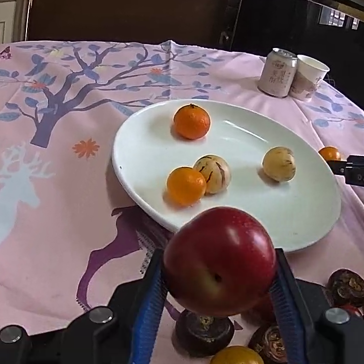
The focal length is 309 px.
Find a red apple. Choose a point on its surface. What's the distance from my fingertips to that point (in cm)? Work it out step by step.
Where the fingertips would meet: at (216, 262), depth ≈ 13.1 cm
Red apple: at (220, 258), depth ≈ 9.7 cm
Forward = object depth − fingertip depth = 9.7 − 13.1 = -3.4 cm
Right of the fingertips ≈ 0.1 cm
Down from the fingertips ≈ -1.0 cm
Distance = √(forward² + right² + down²) = √((-3.4)² + 0.1² + (-1.0)²) = 3.5 cm
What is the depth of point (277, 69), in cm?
56.6
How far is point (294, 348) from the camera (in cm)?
7.3
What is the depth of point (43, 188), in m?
0.271
